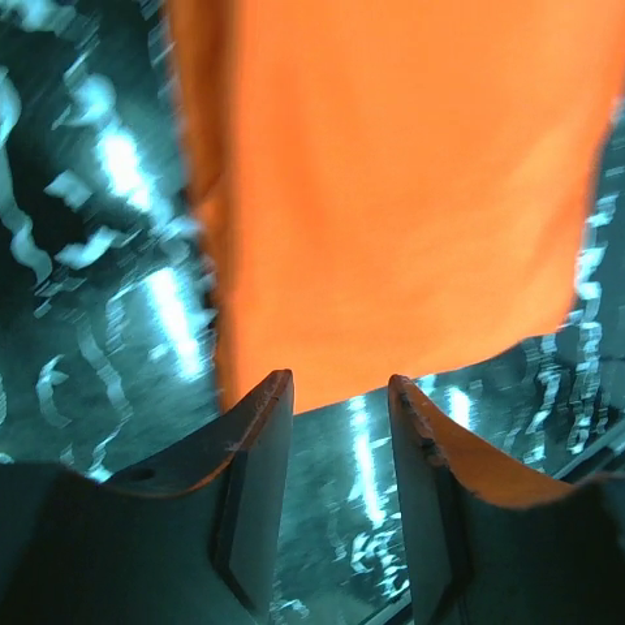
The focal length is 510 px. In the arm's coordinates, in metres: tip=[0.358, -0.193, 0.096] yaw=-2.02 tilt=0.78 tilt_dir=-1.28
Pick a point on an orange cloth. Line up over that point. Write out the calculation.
Orange cloth: pixel (395, 152)
Going straight down, the gripper lands at: (245, 316)
Offset right in the picture ≈ 0.056 m
Offset up in the picture ≈ 0.061 m
Picture right, in the arm's axes = (cos(yaw), sin(yaw)) = (cos(-2.02), sin(-2.02)) = (-0.434, -0.901)
Picture up, in the arm's axes = (-sin(yaw), cos(yaw)) = (0.901, -0.434)
Move = offset right × picture right + offset up × picture up = 0.056 × (-0.434, -0.901) + 0.061 × (0.901, -0.434) = (0.031, -0.077) m
Target = tip + move = (0.358, -0.193) + (0.031, -0.077) = (0.389, -0.270) m
Length of the move = √(0.031² + (-0.077)²) = 0.083 m
Lined up before the move (within 0.02 m)? 0.083 ≥ 0.02, so no
